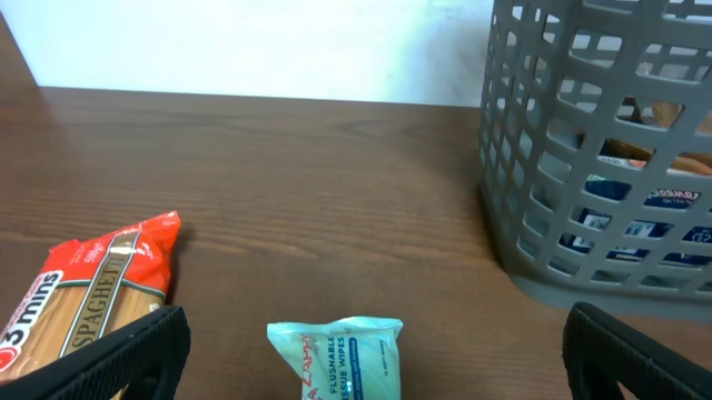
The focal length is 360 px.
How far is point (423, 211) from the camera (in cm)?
36.7
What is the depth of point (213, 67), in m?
0.572
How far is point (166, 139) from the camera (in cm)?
46.8
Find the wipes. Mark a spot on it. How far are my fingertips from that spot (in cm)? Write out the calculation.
Where the fingertips would meet: pixel (355, 327), depth ≈ 9.5 cm
Wipes: pixel (339, 358), depth ≈ 20.0 cm
Forward = object depth − fingertip depth = 20.0 − 9.5 = 10.5 cm
Right of the fingertips ≈ -1.0 cm
Down from the fingertips ≈ 5.4 cm
Distance = √(forward² + right² + down²) = √(10.5² + (-1.0)² + 5.4²) = 11.8 cm
